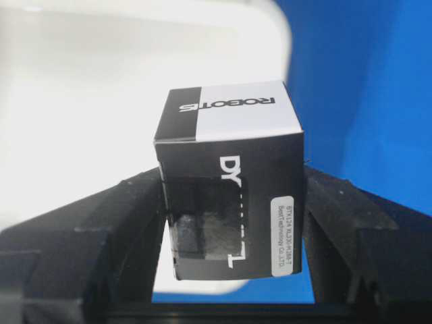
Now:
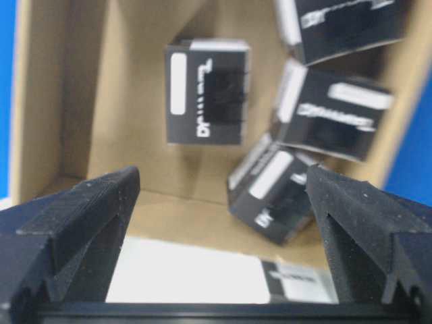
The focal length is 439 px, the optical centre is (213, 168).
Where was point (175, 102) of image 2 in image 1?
out of view
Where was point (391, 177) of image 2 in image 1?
out of view
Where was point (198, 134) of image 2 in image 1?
out of view
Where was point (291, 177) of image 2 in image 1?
out of view
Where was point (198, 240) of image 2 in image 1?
out of view
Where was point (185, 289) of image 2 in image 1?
[77, 92]
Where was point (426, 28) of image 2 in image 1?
out of view
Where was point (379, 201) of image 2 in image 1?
on the gripper
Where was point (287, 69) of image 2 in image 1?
out of view
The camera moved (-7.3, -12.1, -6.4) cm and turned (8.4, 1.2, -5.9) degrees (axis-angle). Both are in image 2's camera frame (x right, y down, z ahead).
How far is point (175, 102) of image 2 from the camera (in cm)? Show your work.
Same point in image 1: out of view, so can't triangulate
Depth ≈ 26.4 cm
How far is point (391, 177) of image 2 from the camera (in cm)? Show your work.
Same point in image 1: out of view, so can't triangulate
Depth ≈ 34.2 cm
